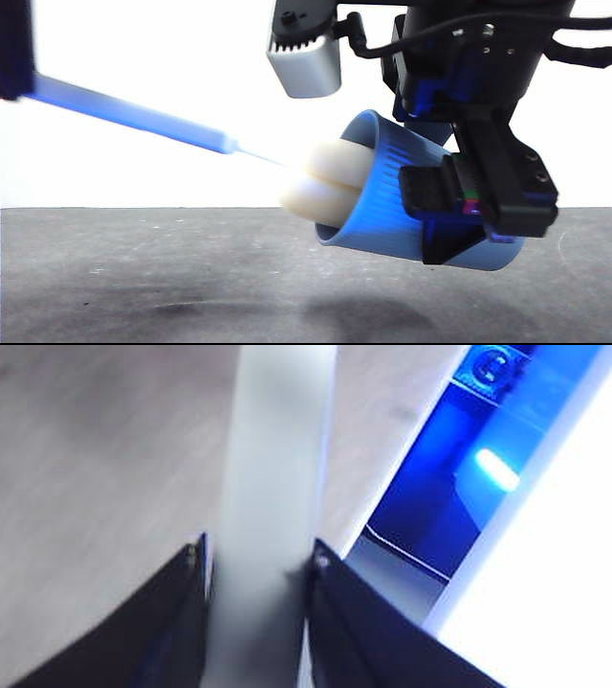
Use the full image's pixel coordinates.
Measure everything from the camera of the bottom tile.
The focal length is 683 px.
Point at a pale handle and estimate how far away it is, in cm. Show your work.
Location: (290, 363)
Endpoints: (230, 418), (329, 429)
Size in pixels = sqrt((329 - 230)^2 + (429 - 418)^2) = 100 px
Actual size: about 1.7 cm
Distance = focal length * actual size / size in pixels = 683 * 1.7 / 100 = 11.6 cm
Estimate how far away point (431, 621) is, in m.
0.28
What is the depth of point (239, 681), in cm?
11.4
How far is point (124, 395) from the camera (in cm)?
26.9
